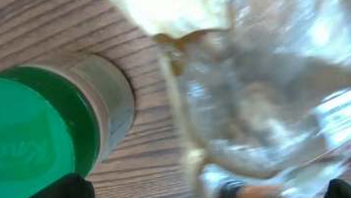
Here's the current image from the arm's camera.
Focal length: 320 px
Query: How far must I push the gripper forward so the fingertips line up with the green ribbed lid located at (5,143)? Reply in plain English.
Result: The green ribbed lid located at (5,143) lies ahead of the gripper tips, along the gripper axis, by 4.1cm.
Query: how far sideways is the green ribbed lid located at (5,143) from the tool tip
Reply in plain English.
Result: The off-center distance of the green ribbed lid located at (5,143) from the gripper centerline is 8.5cm to the left.
